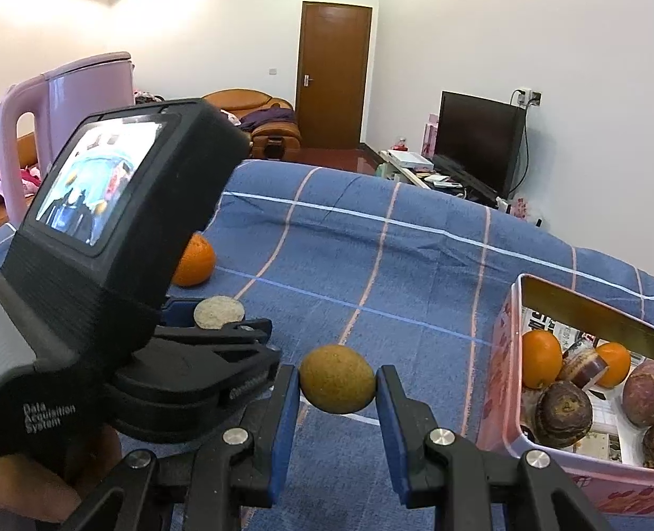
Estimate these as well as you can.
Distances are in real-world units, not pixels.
- What distance separates the spot at pixel (x=282, y=382) from the spot at pixel (x=517, y=508)?
- 81mm
- What distance separates the spot at pixel (x=488, y=245) from the spot at pixel (x=145, y=392)?
- 266mm
- What distance separates the spot at pixel (x=327, y=452) from the spot at pixel (x=480, y=239)?
- 210mm
- How far away from the viewer does the spot at pixel (x=327, y=452) sit?
- 142mm
- Tell me the distance from the viewpoint to the spot at pixel (x=282, y=382).
- 103mm
- Distance from camera: which is greater, the spot at pixel (x=488, y=245) or the spot at pixel (x=145, y=392)?
- the spot at pixel (x=488, y=245)
- The spot at pixel (x=480, y=239) is further than the spot at pixel (x=469, y=379) by how much?
- 71mm
